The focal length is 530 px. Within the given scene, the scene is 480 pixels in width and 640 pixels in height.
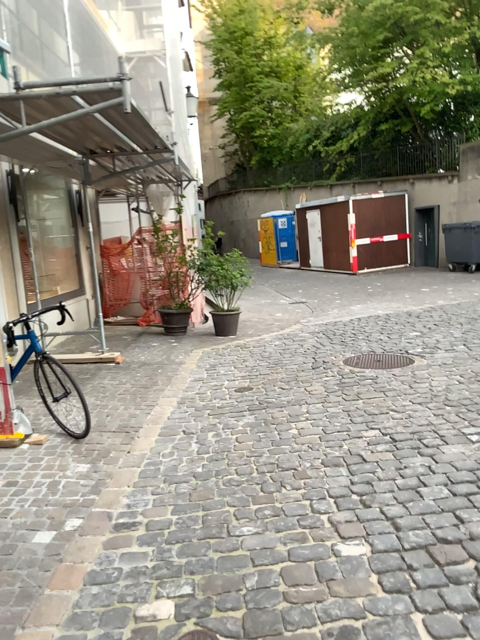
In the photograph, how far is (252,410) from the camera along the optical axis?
170 inches

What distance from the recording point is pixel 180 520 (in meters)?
2.73

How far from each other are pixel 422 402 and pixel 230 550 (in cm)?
230

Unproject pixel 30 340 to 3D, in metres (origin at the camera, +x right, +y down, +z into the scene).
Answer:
(-1.52, 0.16, 3.83)

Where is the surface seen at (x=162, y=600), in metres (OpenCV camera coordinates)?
(-0.32, 1.14, 2.15)

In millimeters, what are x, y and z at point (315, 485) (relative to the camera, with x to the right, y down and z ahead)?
(417, 939, 2986)

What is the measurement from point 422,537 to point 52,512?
189 centimetres

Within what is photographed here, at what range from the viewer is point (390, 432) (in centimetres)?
363

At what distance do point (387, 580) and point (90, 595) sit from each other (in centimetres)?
123

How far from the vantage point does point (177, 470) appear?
330cm

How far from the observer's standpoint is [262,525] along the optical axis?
104 inches

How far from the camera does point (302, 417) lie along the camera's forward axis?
4055mm

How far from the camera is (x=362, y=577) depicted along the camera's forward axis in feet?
7.19

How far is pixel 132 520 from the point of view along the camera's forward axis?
2.76m

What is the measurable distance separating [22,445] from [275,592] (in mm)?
2309

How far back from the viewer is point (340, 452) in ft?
11.1
